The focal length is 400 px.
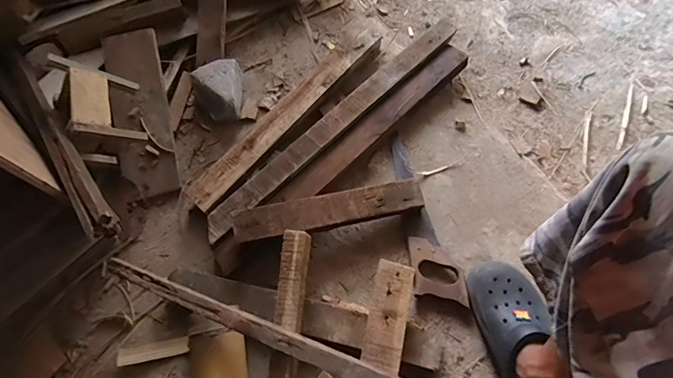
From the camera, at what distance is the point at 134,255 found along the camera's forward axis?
82.1 cm

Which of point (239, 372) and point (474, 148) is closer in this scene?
point (239, 372)

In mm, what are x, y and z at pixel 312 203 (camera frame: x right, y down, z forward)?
(-46, 27, 755)

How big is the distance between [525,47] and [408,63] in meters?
0.346

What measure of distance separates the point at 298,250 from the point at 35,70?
0.826 m

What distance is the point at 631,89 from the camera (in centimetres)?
95.4

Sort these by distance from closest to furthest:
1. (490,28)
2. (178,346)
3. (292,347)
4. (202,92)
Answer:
(292,347) → (178,346) → (202,92) → (490,28)

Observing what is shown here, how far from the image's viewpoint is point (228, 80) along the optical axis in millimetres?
906

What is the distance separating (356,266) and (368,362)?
0.196m

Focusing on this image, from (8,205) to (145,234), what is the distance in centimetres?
29.2

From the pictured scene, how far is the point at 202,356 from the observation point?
2.197ft

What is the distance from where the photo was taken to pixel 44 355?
0.750 metres

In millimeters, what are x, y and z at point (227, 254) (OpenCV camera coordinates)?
(-210, 126, 774)

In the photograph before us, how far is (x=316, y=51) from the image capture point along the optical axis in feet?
3.305

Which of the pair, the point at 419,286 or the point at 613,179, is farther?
the point at 419,286

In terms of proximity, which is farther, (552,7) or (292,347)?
(552,7)

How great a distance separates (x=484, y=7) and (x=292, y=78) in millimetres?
563

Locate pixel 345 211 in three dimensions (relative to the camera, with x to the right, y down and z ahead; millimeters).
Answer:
(16, 43, 761)

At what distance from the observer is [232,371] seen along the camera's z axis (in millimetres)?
656

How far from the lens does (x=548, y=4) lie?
3.537 ft

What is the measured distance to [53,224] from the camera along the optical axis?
0.850m

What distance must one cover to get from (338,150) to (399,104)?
0.178 metres

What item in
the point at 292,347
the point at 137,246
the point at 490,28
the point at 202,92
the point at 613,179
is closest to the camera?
the point at 613,179
